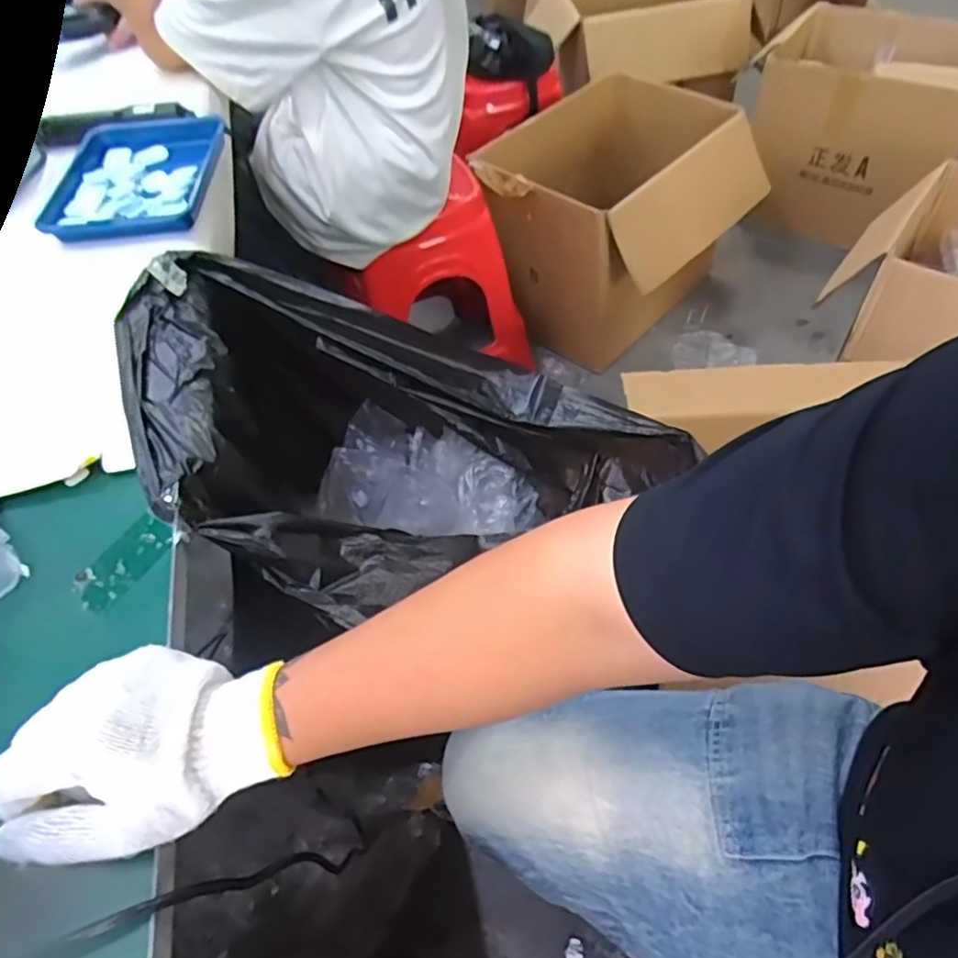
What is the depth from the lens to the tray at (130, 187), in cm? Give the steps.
Edges: (36, 227), (224, 124)
Physical size parallel to the image plane ≈ 24.4 cm
Size in the image = √((224 - 36)² + (227 - 124)²) = 214 px
Focal length ≈ 630 px
Depth = focal length × physical size / size in the image = 630 × 24.4 / 214 = 71.8 cm
